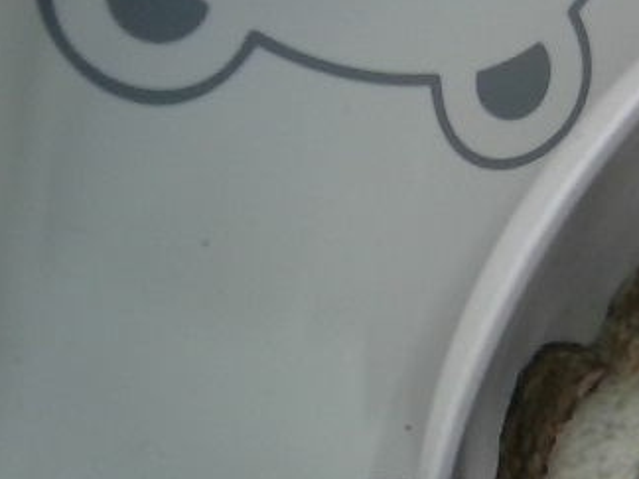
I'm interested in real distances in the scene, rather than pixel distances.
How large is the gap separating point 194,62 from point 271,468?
0.077 m

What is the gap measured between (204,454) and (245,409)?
11 mm

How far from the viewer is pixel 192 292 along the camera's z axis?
0.154 m

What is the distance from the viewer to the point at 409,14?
0.154 m

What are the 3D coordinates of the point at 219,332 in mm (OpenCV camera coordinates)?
(-17, 16, 159)

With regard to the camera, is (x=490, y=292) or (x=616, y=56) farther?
(x=616, y=56)

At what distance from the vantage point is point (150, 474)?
0.162 metres

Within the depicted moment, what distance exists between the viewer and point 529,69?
0.547 ft

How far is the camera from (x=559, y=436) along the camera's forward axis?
15.8 cm

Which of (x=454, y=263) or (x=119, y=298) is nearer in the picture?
(x=119, y=298)

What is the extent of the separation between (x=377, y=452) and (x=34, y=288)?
2.93 inches

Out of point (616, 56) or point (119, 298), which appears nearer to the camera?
point (119, 298)

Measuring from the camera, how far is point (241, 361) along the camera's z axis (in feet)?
0.531

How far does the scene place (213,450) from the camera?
16.5 centimetres

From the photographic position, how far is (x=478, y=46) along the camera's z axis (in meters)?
0.161

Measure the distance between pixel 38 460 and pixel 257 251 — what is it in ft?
0.163

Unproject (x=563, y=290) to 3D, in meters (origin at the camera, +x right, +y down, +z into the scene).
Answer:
(0.042, 0.009, 0.158)

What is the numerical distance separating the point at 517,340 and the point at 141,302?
2.52 inches

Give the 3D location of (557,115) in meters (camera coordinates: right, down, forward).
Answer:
(0.045, -0.024, 0.172)

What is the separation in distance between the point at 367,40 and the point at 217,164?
33mm

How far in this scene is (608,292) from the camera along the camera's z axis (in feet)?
0.530
